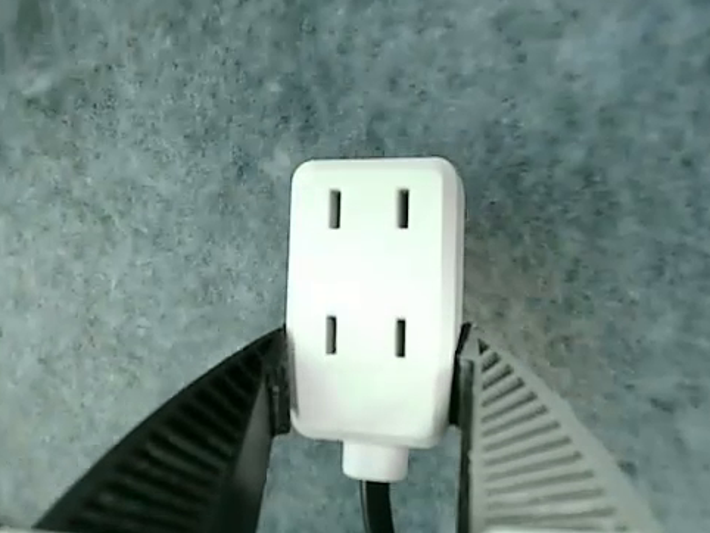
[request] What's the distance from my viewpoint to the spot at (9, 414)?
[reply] about 19.3 centimetres
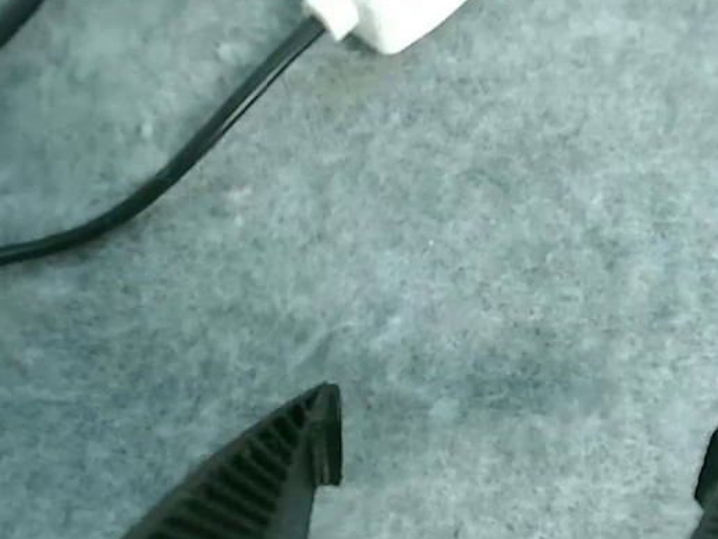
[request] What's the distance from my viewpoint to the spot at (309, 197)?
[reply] about 14.6 centimetres
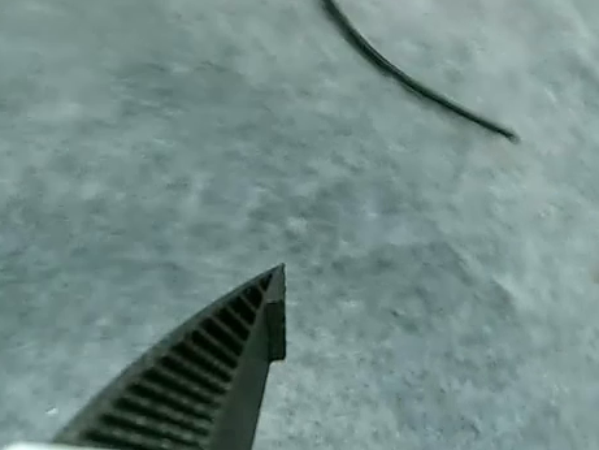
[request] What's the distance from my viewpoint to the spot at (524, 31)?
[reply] about 22.1 centimetres
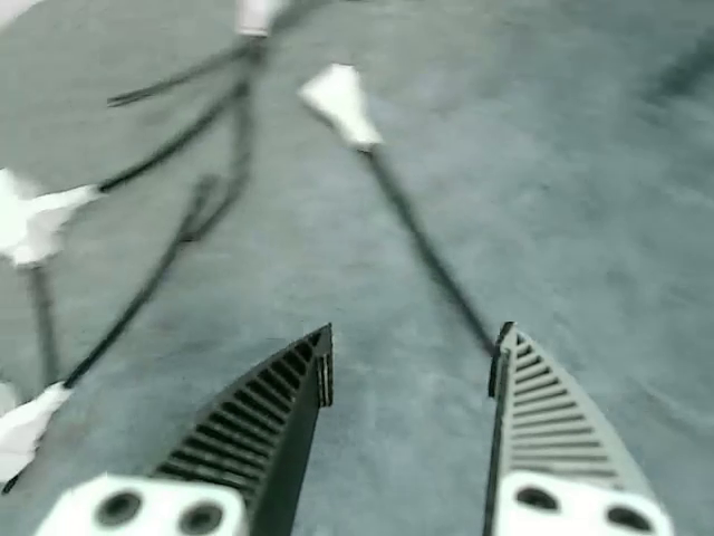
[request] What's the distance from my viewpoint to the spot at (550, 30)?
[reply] about 21.5 centimetres
